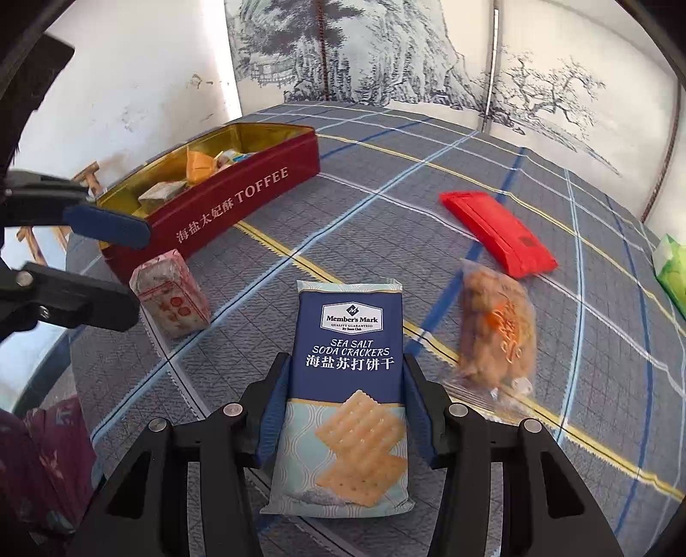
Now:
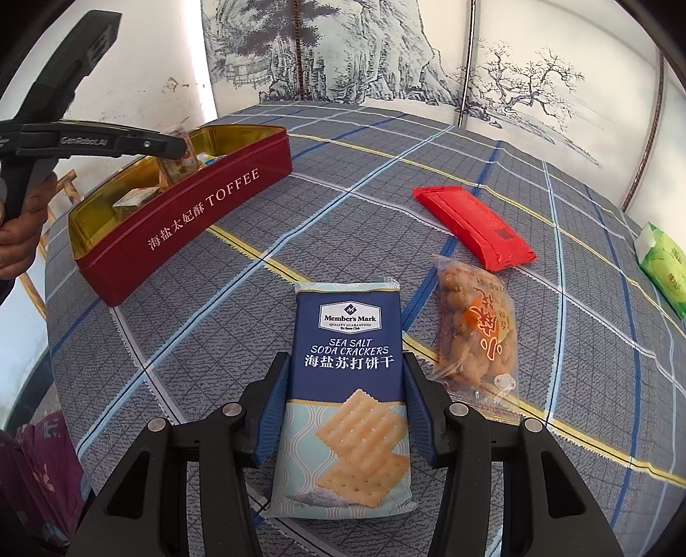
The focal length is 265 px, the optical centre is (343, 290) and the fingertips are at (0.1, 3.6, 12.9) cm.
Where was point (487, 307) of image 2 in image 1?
[509, 311]
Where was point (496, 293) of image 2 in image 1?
[518, 298]
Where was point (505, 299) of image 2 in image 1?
[526, 305]
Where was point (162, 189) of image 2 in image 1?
[190, 184]
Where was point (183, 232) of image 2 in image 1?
[211, 226]
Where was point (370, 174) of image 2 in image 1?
[397, 177]
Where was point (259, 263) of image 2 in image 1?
[288, 260]
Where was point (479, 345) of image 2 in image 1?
[499, 348]
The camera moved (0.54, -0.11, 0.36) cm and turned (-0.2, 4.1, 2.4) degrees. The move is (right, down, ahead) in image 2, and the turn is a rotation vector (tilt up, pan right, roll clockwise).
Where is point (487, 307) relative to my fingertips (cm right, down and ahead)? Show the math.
Same point in image 1: (509, 311)
Lens distortion: too large to triangulate
Depth by eye ≈ 12.3 cm
Right of the camera ≈ 7.5 cm
Down from the camera ≈ 0.9 cm
Offset = (right, down, depth) − fingertips = (7.5, 0.9, 12.3) − (0.1, 3.6, 12.9) = (7.4, -2.7, -0.6) cm
Is that point where the fingertips would close? no
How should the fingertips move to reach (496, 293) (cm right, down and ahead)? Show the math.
Same point in image 1: (518, 298)
Lens distortion: too large to triangulate
Depth by eye ≈ 13.3 cm
Right of the camera ≈ 8.7 cm
Down from the camera ≈ 0.2 cm
Offset = (right, down, depth) − fingertips = (8.7, 0.2, 13.3) − (0.1, 3.6, 12.9) = (8.6, -3.4, 0.4) cm
Is that point where the fingertips would close? no
